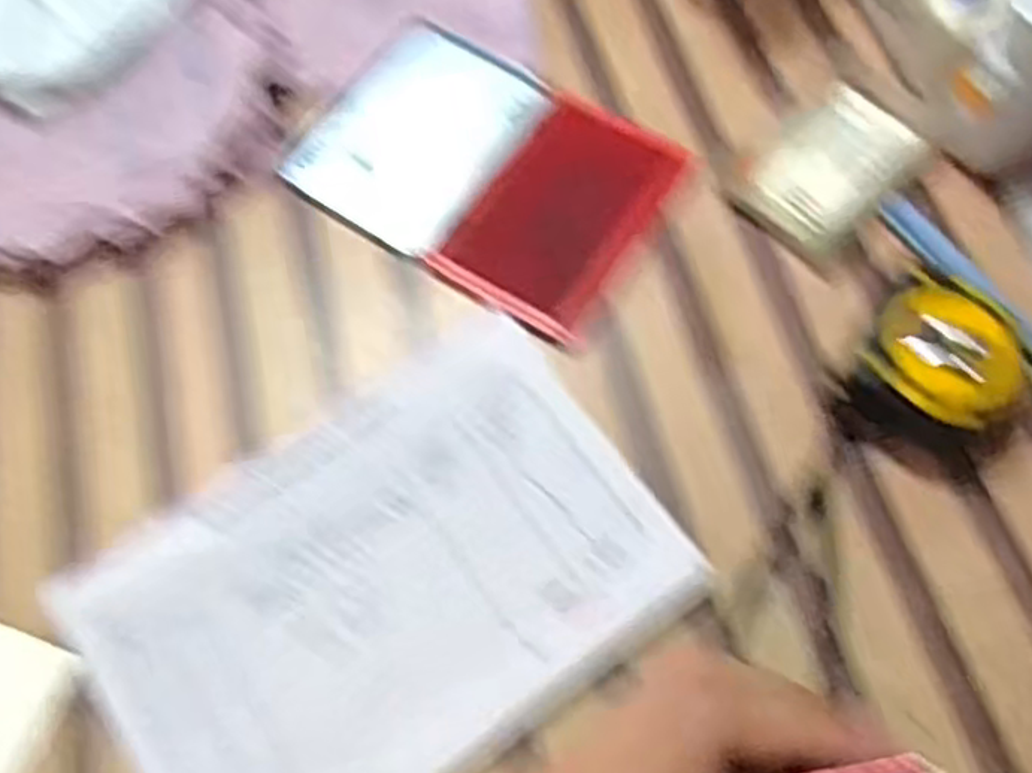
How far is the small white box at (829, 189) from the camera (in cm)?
48.6
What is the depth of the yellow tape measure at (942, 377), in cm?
41.7
